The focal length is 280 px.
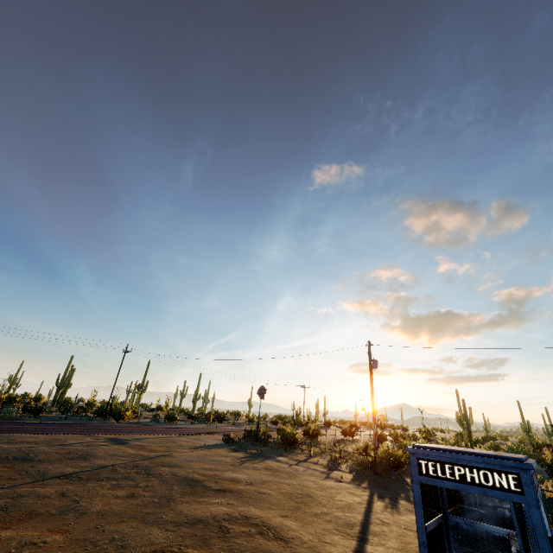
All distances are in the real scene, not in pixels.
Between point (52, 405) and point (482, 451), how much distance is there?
184 ft

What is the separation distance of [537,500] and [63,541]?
873 centimetres

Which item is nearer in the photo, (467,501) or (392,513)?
(467,501)

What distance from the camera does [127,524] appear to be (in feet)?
23.1

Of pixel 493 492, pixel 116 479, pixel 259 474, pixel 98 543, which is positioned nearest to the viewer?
pixel 493 492

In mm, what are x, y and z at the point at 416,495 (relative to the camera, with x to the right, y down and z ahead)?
(1391, 2183, 2756)

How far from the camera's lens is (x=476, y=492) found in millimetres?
2494

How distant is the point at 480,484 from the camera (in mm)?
2502

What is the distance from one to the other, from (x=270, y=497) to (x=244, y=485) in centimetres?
159

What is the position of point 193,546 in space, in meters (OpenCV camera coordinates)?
(-1.90, 6.17, 6.32)

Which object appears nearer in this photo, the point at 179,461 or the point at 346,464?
the point at 179,461

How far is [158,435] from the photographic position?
73.3ft

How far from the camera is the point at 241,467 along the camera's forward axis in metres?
14.3

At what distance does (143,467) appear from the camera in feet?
41.0

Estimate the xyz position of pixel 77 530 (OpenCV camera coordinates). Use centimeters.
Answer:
(-476, 606, 661)

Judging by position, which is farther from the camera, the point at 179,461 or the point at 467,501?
the point at 179,461

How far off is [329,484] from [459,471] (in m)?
13.0

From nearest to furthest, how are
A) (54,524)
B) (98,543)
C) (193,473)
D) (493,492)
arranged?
1. (493,492)
2. (98,543)
3. (54,524)
4. (193,473)

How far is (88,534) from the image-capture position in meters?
6.44

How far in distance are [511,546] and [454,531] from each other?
58 cm

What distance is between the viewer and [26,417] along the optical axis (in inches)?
1027

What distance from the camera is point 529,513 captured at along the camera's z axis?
226cm
